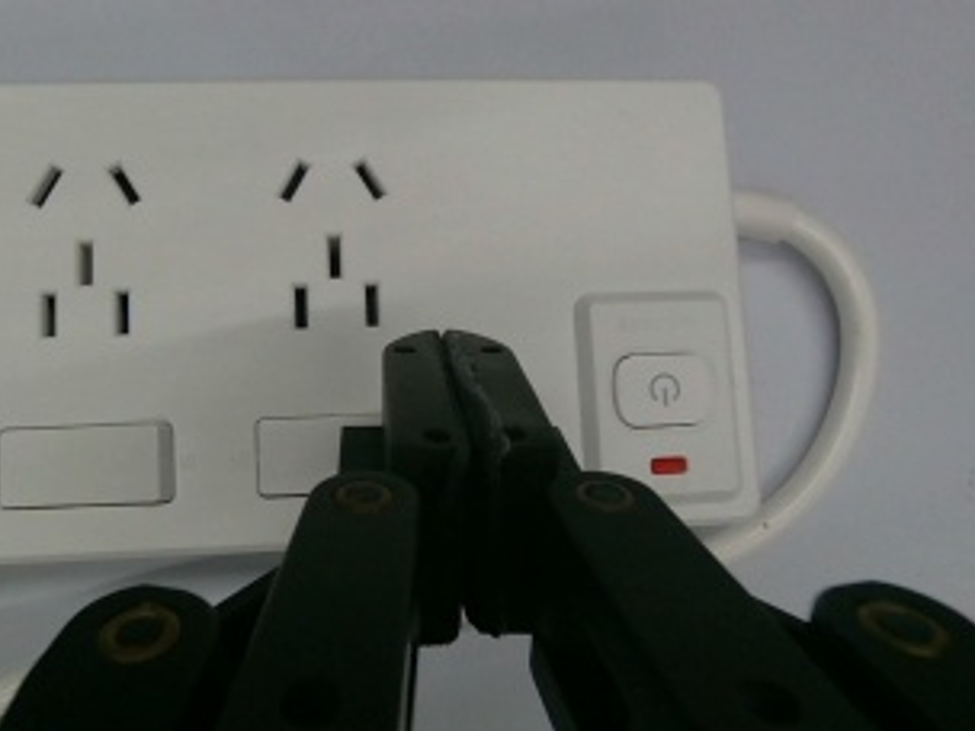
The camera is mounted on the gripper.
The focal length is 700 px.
When the power strip is moved to the power button, does it go right or left in the photo?

right

Check this for me: is the power button narrower than 3 cm?

yep

To get to the power strip, must the red light move right or left in the picture?

left

Assuming the red light stays put, should the power strip be carried down or up in the picture to reach it?

down

